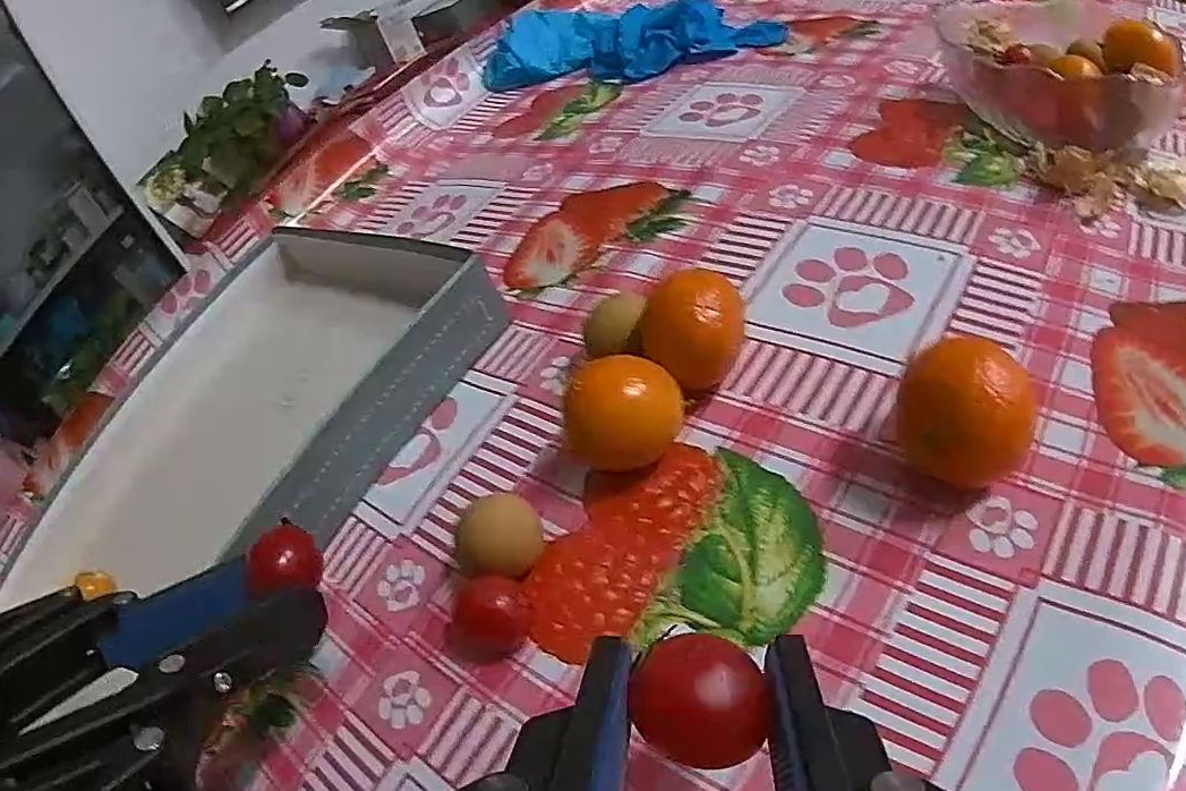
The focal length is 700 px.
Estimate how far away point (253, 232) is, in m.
0.37
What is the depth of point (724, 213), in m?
0.28
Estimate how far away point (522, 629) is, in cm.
18.2
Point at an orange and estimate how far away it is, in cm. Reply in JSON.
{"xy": [966, 413], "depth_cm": 15.9}
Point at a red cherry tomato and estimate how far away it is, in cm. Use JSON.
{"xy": [701, 704], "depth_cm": 10.8}
